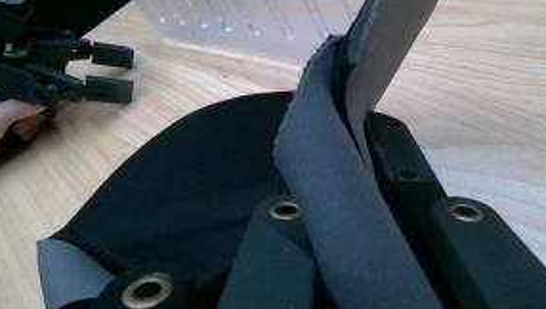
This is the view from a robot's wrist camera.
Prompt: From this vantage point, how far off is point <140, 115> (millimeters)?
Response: 386 mm.

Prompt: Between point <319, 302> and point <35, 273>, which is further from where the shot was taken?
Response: Point <35, 273>.

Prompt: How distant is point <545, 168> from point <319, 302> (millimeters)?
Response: 177 mm.

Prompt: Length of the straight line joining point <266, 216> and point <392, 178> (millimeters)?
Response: 26 mm.

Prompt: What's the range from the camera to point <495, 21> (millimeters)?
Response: 266 mm.

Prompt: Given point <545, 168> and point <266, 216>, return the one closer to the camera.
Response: Point <266, 216>.

